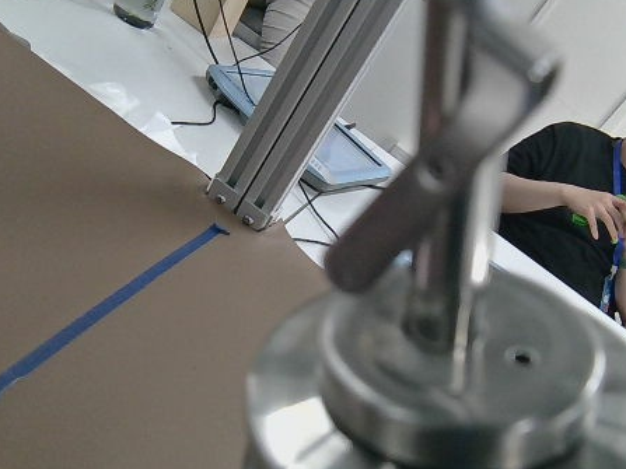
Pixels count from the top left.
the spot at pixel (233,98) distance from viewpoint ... 104.5 cm
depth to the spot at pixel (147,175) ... 61.3 cm
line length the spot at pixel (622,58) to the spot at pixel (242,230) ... 207.2 cm
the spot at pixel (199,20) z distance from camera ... 124.4 cm
